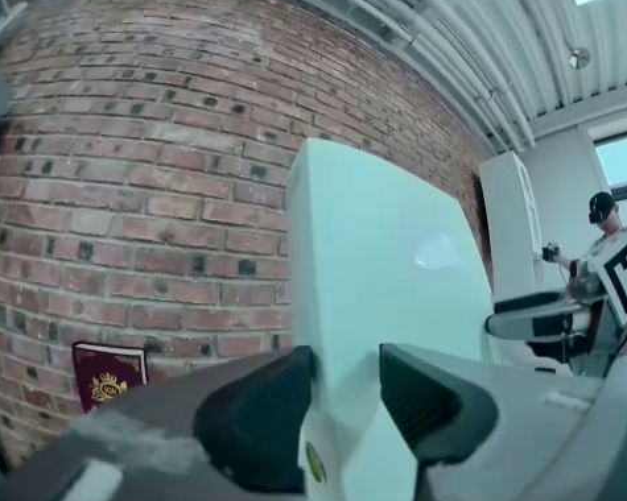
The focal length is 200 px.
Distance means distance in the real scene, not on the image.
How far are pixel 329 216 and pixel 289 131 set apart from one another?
1.678 ft

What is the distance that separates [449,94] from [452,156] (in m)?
0.690

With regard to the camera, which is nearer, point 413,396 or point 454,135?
point 413,396

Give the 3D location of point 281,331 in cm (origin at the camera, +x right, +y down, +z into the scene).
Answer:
(-7.6, 19.0, 45.2)

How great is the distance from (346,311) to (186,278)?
394mm

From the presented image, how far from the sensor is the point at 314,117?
553mm

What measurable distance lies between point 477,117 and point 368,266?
2.118 metres

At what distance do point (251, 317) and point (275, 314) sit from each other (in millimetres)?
54

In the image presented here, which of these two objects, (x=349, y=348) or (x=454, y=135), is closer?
(x=349, y=348)

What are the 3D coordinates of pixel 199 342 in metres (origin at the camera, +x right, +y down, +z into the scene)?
(-0.240, 0.191, 0.377)

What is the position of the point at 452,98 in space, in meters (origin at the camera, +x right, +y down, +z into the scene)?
(1.051, -1.206, 1.090)

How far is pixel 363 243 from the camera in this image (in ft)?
0.402

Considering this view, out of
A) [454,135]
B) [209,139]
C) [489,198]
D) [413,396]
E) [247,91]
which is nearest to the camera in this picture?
[413,396]

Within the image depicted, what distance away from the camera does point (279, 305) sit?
1.501ft

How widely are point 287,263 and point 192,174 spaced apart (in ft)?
0.980

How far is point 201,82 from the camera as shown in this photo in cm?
41.5

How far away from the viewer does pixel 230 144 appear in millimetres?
443

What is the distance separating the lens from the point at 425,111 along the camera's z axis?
2.896 feet

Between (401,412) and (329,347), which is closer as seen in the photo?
(401,412)

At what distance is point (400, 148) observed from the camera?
0.717m

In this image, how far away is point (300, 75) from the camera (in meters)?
0.548

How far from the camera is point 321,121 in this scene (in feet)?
1.846

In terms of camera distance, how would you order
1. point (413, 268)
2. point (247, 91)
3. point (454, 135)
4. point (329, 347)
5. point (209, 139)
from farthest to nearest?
point (454, 135) > point (247, 91) > point (209, 139) > point (413, 268) > point (329, 347)
